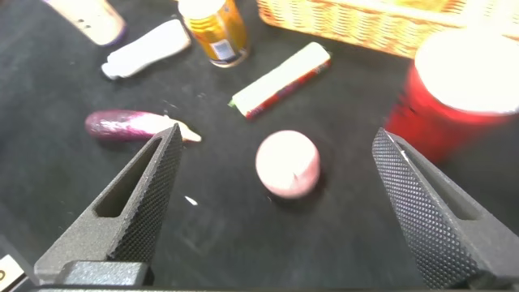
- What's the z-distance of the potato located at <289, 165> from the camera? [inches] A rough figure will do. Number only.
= 10
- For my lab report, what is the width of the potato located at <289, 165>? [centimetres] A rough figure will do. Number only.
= 7
